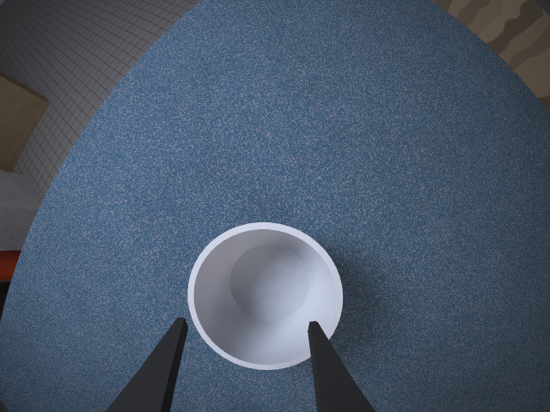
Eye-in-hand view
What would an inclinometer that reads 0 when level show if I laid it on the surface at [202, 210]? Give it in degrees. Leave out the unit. 0
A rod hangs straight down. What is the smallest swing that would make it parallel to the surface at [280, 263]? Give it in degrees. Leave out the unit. 90
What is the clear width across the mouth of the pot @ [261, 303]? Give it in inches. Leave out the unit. 4.1
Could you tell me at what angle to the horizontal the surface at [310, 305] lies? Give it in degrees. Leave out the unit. 68
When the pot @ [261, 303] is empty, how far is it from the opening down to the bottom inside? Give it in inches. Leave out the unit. 2.5
